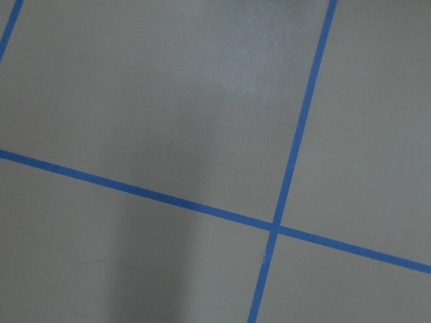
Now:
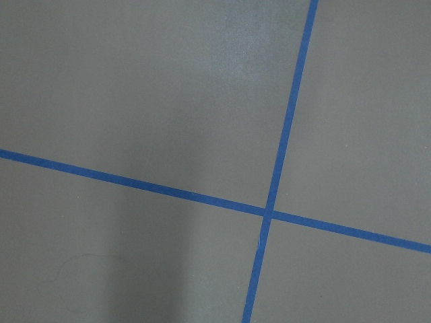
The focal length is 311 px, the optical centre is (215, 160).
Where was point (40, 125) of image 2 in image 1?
[55, 132]
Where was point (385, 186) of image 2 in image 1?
[390, 206]
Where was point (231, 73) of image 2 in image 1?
[244, 89]
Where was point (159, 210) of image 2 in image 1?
[168, 220]
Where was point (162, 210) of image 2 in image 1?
[171, 221]
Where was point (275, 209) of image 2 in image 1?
[281, 224]
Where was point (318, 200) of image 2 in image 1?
[324, 217]
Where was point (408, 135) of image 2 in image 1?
[414, 157]
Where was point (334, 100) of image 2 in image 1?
[343, 120]
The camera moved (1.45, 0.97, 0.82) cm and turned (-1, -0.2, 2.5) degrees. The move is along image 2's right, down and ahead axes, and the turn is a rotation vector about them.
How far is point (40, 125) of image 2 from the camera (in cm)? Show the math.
Match in image 1: (55, 132)
Lens distortion: small
Without the rotation = (55, 132) rotated by (1, 0.2, -2.5) degrees = (55, 134)
Parallax in x = 55 − 40 = 15 px
Pixels from centre = 55 − 215 = -160 px
Depth = (focal length × move right − pixels from centre × move ahead) ÷ parallax = (311 × 1.45 − (-160) × 0.82) ÷ 15 = (450.95 − (-131.2)) ÷ 15 = 582.15 ÷ 15 = 38.8 cm
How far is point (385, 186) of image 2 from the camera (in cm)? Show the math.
Match in image 1: (390, 206)
Lens distortion: small
Without the rotation = (390, 206) rotated by (1, 0.2, -2.5) degrees = (393, 193)
Parallax in x = 393 − 385 = 8 px, too small to triangulate
Estimated depth ≈ 39.7 cm
